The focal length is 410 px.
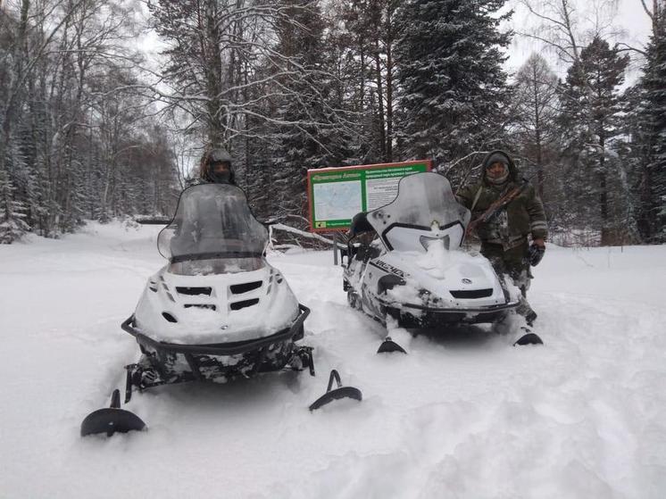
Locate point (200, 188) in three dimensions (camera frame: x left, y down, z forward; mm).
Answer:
(1138, -521, 3531)

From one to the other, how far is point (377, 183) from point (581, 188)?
19.4 meters

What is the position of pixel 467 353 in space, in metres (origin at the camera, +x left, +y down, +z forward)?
(-1.22, 0.94, 3.73)

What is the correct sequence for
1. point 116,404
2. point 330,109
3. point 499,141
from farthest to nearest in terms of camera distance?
1. point 499,141
2. point 330,109
3. point 116,404

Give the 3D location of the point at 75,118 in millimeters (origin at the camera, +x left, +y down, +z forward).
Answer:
(12987, -6617, 20734)

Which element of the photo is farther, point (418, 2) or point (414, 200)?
point (418, 2)

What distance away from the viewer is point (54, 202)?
20.5 metres

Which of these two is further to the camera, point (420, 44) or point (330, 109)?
point (420, 44)

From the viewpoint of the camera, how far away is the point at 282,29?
1147cm

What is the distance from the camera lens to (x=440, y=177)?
15.1ft

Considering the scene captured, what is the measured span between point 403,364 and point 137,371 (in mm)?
2019

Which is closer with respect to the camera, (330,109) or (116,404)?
(116,404)

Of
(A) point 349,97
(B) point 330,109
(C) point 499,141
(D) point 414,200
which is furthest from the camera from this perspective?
(A) point 349,97

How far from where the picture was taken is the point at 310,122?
35.9ft

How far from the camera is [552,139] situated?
1956 centimetres

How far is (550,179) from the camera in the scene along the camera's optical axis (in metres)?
22.1

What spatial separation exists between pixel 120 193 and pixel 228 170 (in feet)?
177

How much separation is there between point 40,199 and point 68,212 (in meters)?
3.63

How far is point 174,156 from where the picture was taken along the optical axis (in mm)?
30188

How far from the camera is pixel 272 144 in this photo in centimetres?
1513

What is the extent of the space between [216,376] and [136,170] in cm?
6469

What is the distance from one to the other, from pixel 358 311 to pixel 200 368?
2.96m

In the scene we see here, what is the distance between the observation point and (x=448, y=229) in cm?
432
